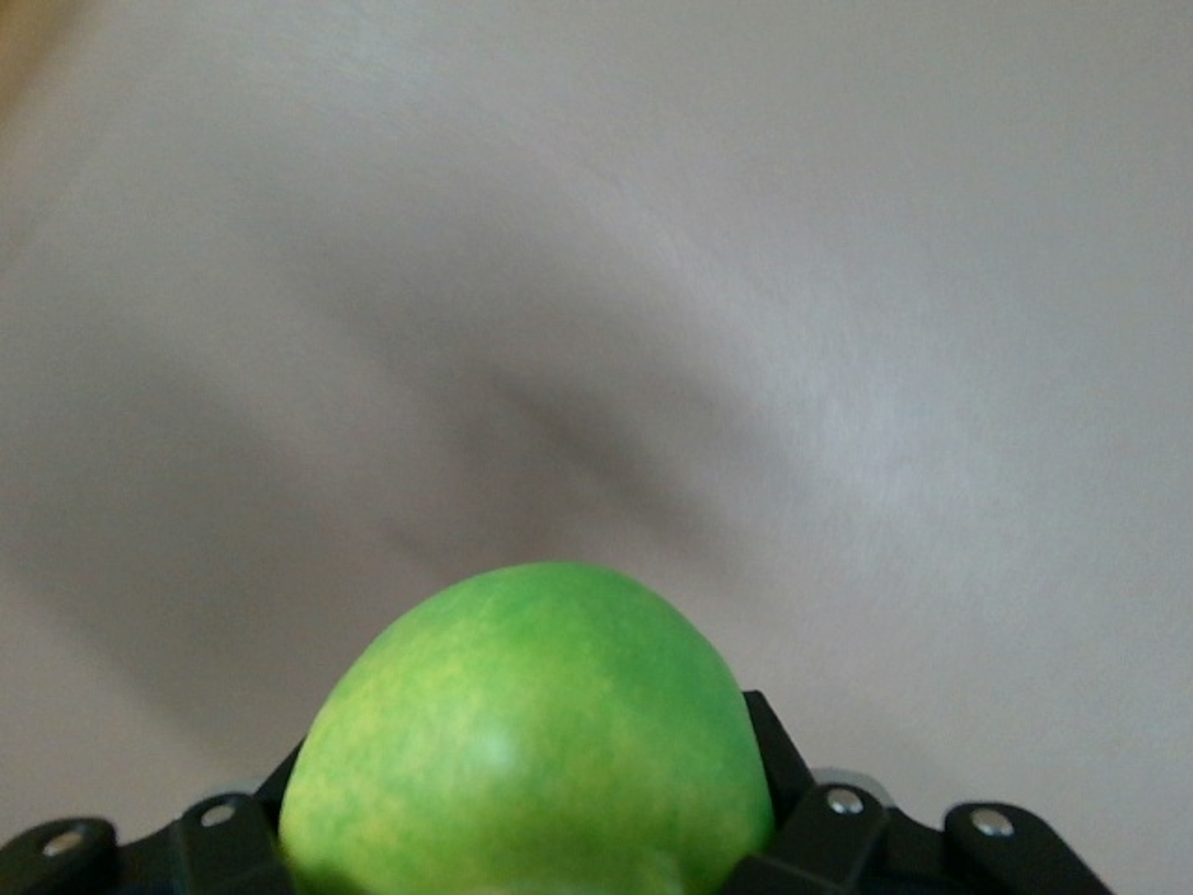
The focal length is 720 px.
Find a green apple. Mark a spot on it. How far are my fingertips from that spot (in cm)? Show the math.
Where the fingertips would meet: at (553, 713), depth ≈ 16.4 cm
Green apple: at (541, 735), depth ≈ 9.7 cm
Forward = object depth - fingertip depth = 9.7 - 16.4 = -6.7 cm
Right of the fingertips ≈ 0.3 cm
Down from the fingertips ≈ -2.1 cm
Total distance = sqrt(forward^2 + right^2 + down^2) = sqrt((-6.7)^2 + 0.3^2 + (-2.1)^2) = 7.0 cm
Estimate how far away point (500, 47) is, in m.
0.272
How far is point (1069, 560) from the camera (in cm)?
26.1
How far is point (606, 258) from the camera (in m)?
0.274
